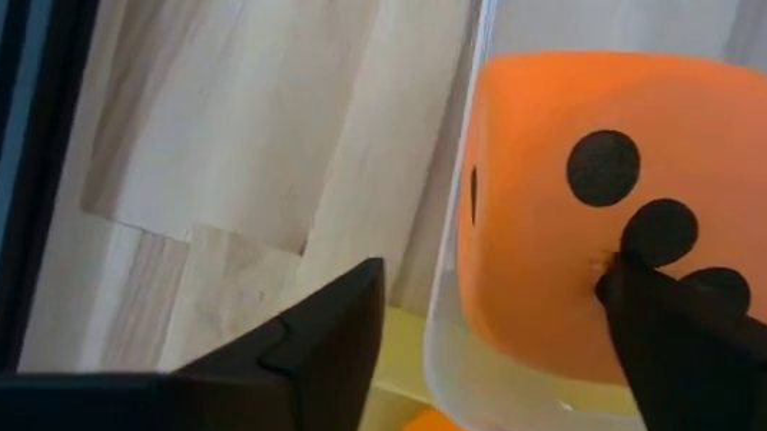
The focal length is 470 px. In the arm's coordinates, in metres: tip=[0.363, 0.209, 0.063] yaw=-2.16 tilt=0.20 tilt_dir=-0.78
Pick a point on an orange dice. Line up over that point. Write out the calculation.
Orange dice: pixel (641, 152)
Going straight down, the gripper lands at: (496, 274)
Offset right in the picture ≈ 0.029 m
Offset up in the picture ≈ 0.029 m
Picture right, in the arm's axes = (cos(yaw), sin(yaw)) = (cos(-2.16), sin(-2.16)) = (-0.556, -0.831)
Picture up, in the arm's axes = (-sin(yaw), cos(yaw)) = (0.831, -0.556)
Move = offset right × picture right + offset up × picture up = 0.029 × (-0.556, -0.831) + 0.029 × (0.831, -0.556) = (0.008, -0.040) m
New position = tip + move = (0.363, 0.209) + (0.008, -0.040) = (0.371, 0.169) m
Distance to move = √(0.008² + (-0.040)²) = 0.041 m
Lined up before moving (within 0.02 m)? 0.041 ≥ 0.02, so no
